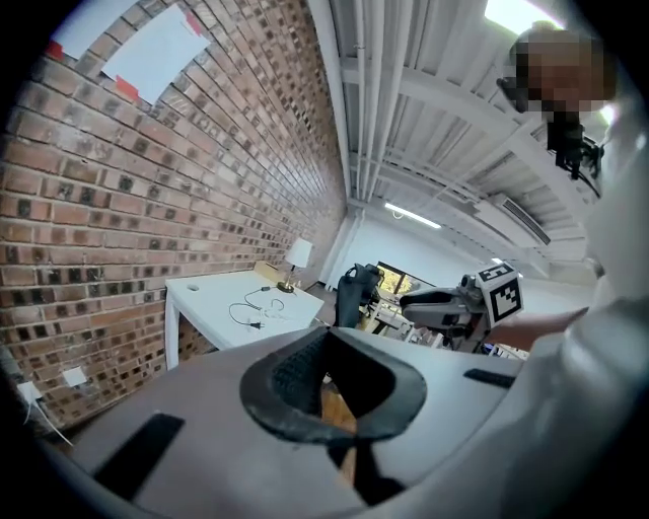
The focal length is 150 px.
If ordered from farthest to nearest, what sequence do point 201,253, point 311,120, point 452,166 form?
point 452,166 > point 311,120 > point 201,253

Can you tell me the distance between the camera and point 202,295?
0.54m

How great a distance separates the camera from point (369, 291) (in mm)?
3144

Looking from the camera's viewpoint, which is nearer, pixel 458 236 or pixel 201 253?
pixel 201 253

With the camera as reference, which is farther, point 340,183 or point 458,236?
point 458,236

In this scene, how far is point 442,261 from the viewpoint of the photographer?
3.59m

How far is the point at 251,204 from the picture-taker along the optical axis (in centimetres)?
84.4

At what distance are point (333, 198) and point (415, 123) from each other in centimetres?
157.5

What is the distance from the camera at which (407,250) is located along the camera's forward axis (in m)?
3.80

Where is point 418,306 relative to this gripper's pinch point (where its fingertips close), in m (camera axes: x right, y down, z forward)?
(0.136, 0.029, 0.099)

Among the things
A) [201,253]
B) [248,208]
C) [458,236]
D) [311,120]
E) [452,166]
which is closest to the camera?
[201,253]

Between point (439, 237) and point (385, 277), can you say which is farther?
point (385, 277)

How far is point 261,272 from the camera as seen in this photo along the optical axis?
1115mm

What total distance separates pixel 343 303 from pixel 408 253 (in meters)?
3.40

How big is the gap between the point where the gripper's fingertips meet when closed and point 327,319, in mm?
2590

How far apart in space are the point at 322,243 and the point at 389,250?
195.3 cm

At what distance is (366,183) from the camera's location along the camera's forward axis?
8.719 feet

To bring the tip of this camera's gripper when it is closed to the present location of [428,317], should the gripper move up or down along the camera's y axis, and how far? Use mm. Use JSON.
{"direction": "down", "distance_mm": 43}

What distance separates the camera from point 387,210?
3.52 m

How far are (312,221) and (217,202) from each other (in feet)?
4.65

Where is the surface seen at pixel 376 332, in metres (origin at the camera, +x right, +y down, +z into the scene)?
(0.495, 0.766, 1.338)

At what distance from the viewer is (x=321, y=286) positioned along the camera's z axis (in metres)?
4.12

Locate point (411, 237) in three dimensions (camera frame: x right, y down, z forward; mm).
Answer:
(2297, -435, 3769)

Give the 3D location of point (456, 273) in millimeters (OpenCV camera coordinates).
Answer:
(3669, 541, 3480)

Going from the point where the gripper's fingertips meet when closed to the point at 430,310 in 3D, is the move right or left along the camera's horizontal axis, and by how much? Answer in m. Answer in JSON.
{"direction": "right", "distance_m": 0.148}

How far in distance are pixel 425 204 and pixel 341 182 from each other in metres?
2.03

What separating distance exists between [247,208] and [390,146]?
2.25 meters
